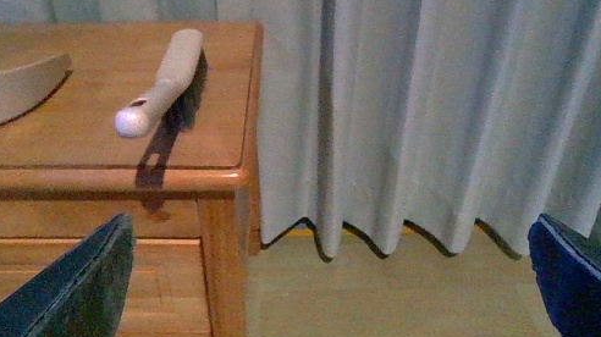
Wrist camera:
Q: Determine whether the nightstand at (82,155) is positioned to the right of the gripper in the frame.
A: no
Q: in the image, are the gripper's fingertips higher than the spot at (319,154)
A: No.
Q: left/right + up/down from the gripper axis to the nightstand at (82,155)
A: It's 209 mm to the left and 195 mm down in the gripper's frame.
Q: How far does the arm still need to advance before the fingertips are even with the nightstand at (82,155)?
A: 316 mm in the pointing direction.
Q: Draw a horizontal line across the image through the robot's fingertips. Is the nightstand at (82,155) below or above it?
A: The nightstand at (82,155) appears above the robot's fingertips in the image.
